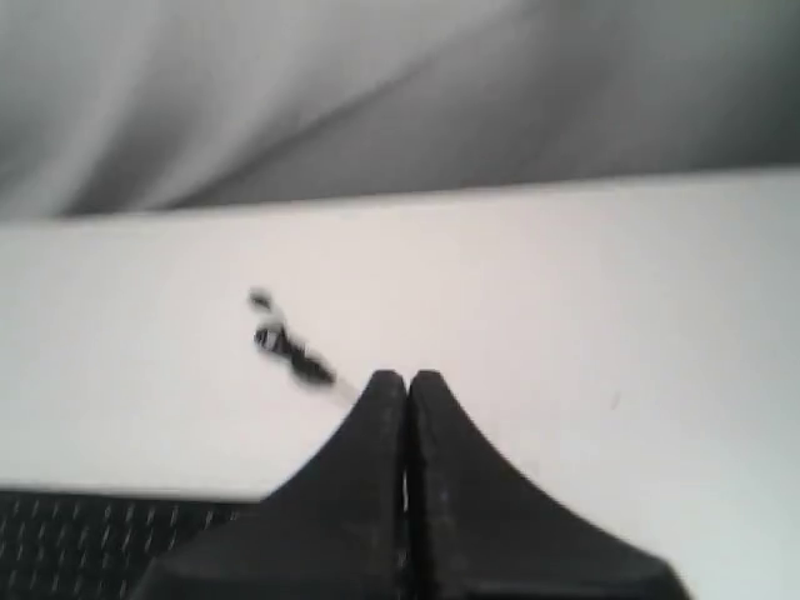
The photo places the keyboard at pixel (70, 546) at a depth of 450 mm.
Compared with the jaws, the keyboard is off to the left.
